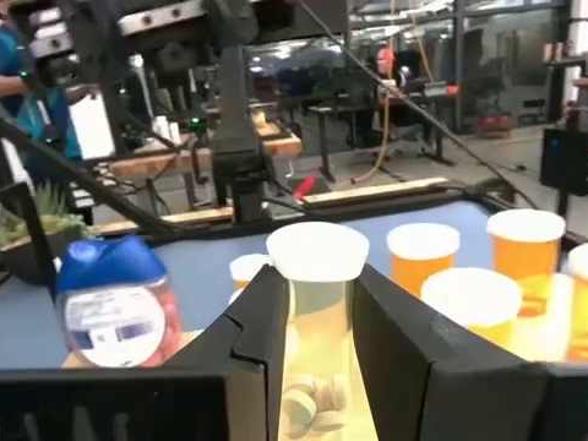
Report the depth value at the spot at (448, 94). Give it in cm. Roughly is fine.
I'd estimate 426 cm.
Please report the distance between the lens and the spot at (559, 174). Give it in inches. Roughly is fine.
126 in.
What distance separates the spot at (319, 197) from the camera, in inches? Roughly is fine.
Close to 28 in.
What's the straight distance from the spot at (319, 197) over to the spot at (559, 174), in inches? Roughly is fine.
Looks like 128 in.
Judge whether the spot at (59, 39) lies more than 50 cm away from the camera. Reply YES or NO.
NO
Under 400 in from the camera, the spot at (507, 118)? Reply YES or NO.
YES
